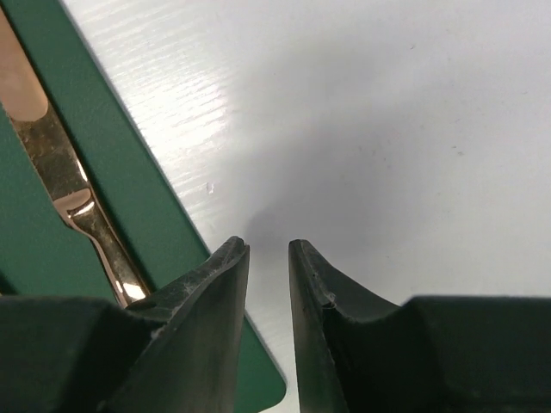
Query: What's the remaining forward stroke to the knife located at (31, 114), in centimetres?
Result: 3.7
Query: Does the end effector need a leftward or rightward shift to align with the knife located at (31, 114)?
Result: left
